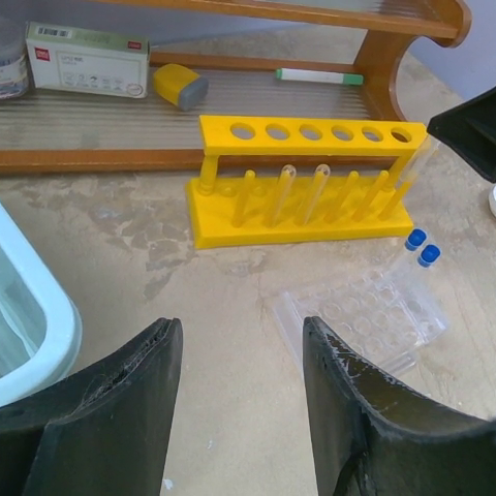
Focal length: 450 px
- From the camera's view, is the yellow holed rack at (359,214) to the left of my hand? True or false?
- False
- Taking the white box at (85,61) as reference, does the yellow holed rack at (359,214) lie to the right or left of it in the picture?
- Right
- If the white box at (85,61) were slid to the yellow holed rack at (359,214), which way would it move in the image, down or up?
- Down
